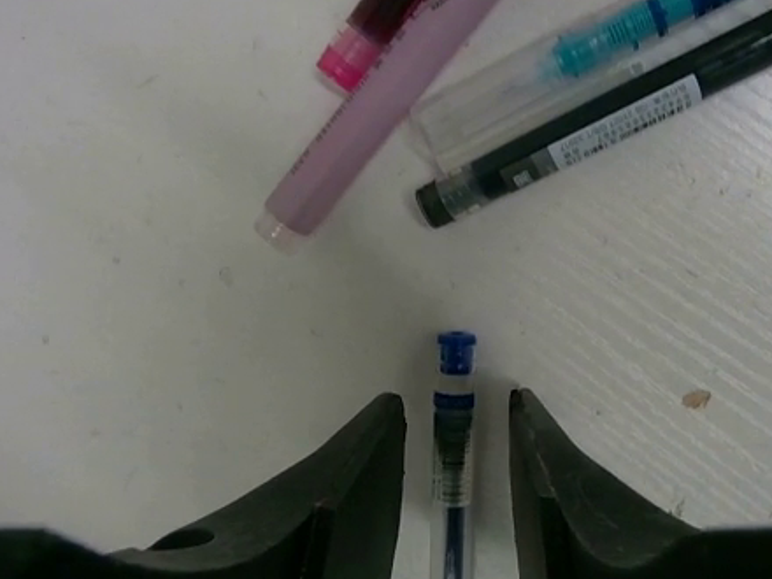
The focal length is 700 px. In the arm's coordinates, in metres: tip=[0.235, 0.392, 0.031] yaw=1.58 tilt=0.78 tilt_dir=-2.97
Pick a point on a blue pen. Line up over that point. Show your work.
Blue pen: pixel (451, 528)
Spot straight below the gripper: (456, 405)
Gap right in the image ≈ -0.001 m
Gap up in the image ≈ -0.027 m
Image right, in the arm's axes = (cos(yaw), sin(yaw)) = (cos(1.58), sin(1.58)) = (-0.009, 1.000)
Image up, in the arm's axes = (-sin(yaw), cos(yaw)) = (-1.000, -0.009)
Move = gap right × image right + gap up × image up = -0.001 × (-0.009, 1.000) + (-0.027) × (-1.000, -0.009) = (0.027, -0.001) m
New position = tip + move = (0.235, 0.392) + (0.027, -0.001) = (0.262, 0.391) m
Length of the move = √(0.027² + (-0.001)²) = 0.027 m
Lined up to begin with (within 0.02 m)? 0.027 ≥ 0.02, so no
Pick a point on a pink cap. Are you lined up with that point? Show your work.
Pink cap: pixel (350, 57)
Spot straight below the gripper: (456, 405)
Gap right in the image ≈ -0.019 m
Gap up in the image ≈ 0.072 m
Image right, in the arm's axes = (cos(yaw), sin(yaw)) = (cos(1.58), sin(1.58)) = (-0.009, 1.000)
Image up, in the arm's axes = (-sin(yaw), cos(yaw)) = (-1.000, -0.009)
Move = gap right × image right + gap up × image up = -0.019 × (-0.009, 1.000) + 0.072 × (-1.000, -0.009) = (-0.072, -0.020) m
New position = tip + move = (0.235, 0.392) + (-0.072, -0.020) = (0.163, 0.372) m
Length of the move = √((-0.072)² + (-0.020)²) = 0.075 m
Lined up (within 0.02 m)? 0.075 ≥ 0.02, so no
